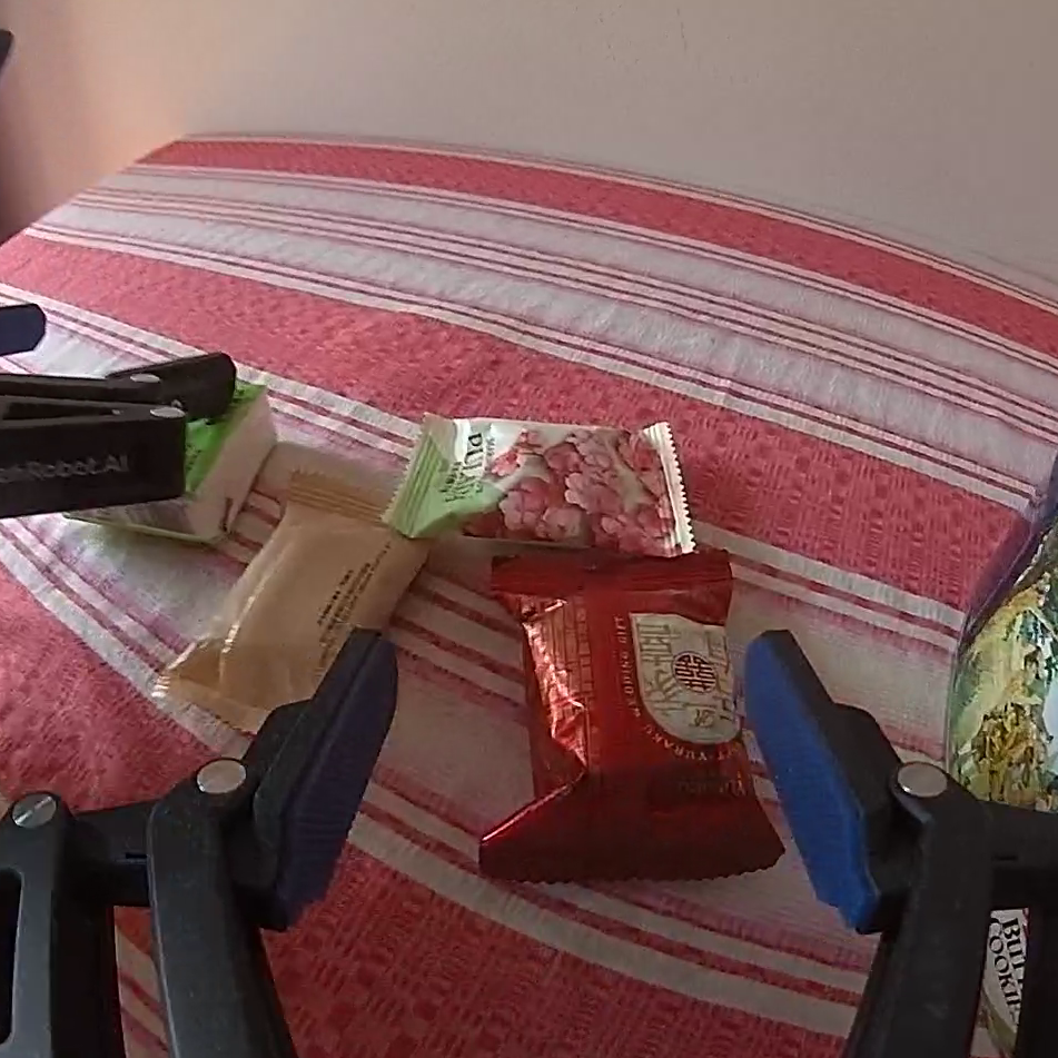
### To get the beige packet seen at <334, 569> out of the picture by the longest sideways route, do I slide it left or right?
right

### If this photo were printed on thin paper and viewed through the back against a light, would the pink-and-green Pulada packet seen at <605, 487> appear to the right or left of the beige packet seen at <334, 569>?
left

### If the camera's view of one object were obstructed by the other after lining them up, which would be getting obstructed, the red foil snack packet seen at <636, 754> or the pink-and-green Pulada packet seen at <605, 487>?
the pink-and-green Pulada packet

